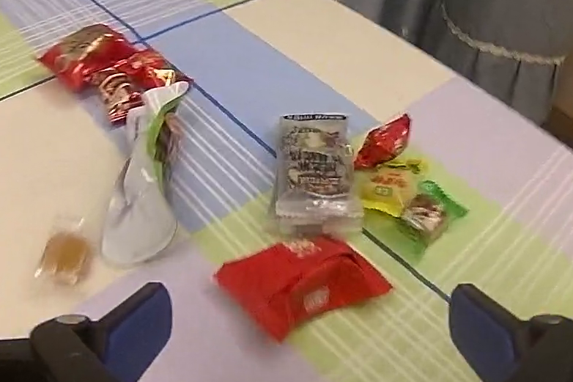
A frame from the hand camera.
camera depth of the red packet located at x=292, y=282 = 23 cm
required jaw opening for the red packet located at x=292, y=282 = 3 cm
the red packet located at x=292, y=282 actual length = 6 cm
